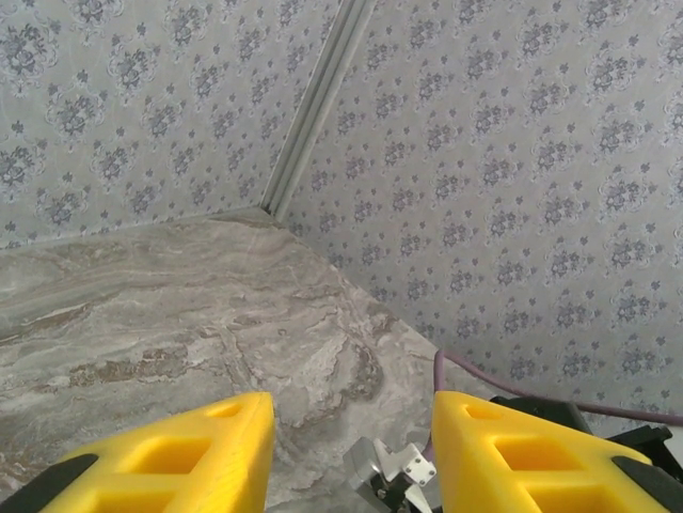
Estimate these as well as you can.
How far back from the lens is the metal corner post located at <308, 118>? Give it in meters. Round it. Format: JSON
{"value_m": 0.82}
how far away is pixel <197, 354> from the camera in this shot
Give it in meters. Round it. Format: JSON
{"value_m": 0.49}
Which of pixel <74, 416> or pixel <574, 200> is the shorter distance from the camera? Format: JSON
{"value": "pixel <74, 416>"}
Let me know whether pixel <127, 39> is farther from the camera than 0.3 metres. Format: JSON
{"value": true}
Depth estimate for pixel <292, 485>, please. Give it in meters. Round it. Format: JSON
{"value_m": 0.41}
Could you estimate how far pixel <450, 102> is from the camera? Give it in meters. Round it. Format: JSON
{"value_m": 0.71}
